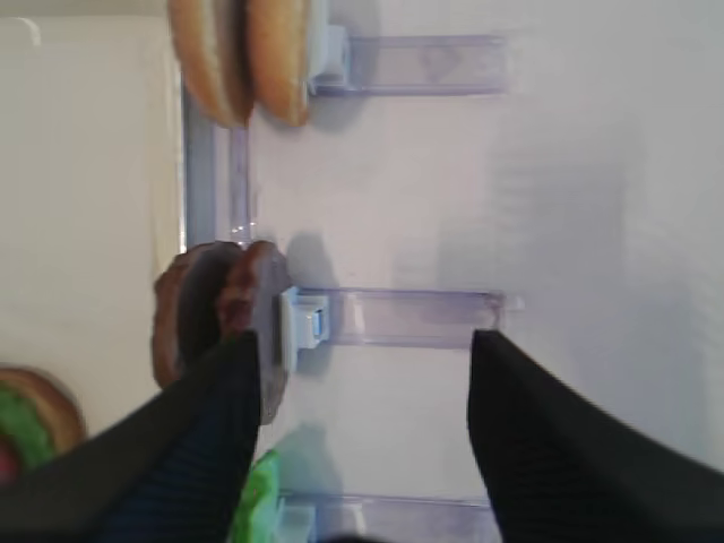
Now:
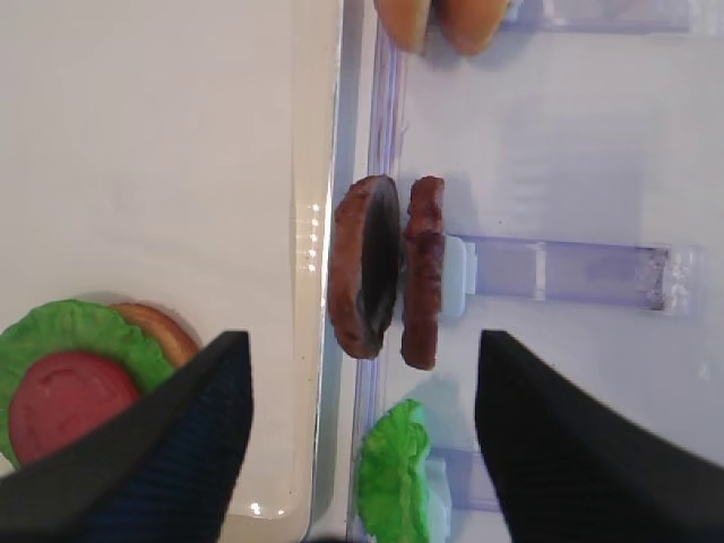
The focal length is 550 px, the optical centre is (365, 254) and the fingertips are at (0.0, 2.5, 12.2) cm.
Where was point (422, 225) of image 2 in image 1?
[232, 294]
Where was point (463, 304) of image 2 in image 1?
[294, 359]
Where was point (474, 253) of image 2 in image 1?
[325, 306]
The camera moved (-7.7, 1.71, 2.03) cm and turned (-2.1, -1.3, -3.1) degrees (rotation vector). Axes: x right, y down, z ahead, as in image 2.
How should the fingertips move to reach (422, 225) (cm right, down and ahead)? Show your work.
In image 1: (232, 294)
Lens distortion: small
Corrected for the turn = (232, 294) rotated by (2.1, 1.3, 3.1) degrees = (244, 267)
Shift in x = 244 − 422 = -178 px
Pixels from centre = 244 − 365 = -121 px
Depth = (focal length × move right − pixels from centre × move ahead) ÷ shift = (550 × (-7.7) − (-121) × 2.03) ÷ (-178) = (-4235 − (-245.63)) ÷ (-178) = -3989.37 ÷ (-178) = 22.4 cm
Right of the camera = (x − centre x) × depth ÷ focal length = (422 − 365) × 22.4 ÷ 550 = 2.3 cm
Down from the camera = (y − centre y) × depth ÷ focal length = (225 − 254) × 22.4 ÷ 550 = -1.2 cm
Offset = (right, down, depth) − fingertips = (2.3, -1.2, 22.4) − (0.0, 2.5, 12.2) = (2.3, -3.7, 10.2) cm
Between the fingers? no
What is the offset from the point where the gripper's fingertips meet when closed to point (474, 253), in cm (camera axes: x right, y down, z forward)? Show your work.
In image 1: (325, 306)
Lens distortion: small
Corrected for the turn = (325, 306) rotated by (2.1, 1.3, 3.1) degrees = (335, 284)
Shift in x = 335 − 474 = -139 px
Pixels from centre = 335 − 365 = -30 px
Depth = (focal length × move right − pixels from centre × move ahead) ÷ shift = (550 × (-7.7) − (-30) × 2.03) ÷ (-139) = (-4235 − (-60.9)) ÷ (-139) = -4174.1 ÷ (-139) = 30.0 cm
Right of the camera = (x − centre x) × depth ÷ focal length = (474 − 365) × 30.0 ÷ 550 = 5.9 cm
Down from the camera = (y − centre y) × depth ÷ focal length = (253 − 254) × 30.0 ÷ 550 = -0.1 cm
Offset = (right, down, depth) − fingertips = (5.9, -0.1, 30.0) − (0.0, 2.5, 12.2) = (5.9, -2.6, 17.8) cm
Between the fingers? no
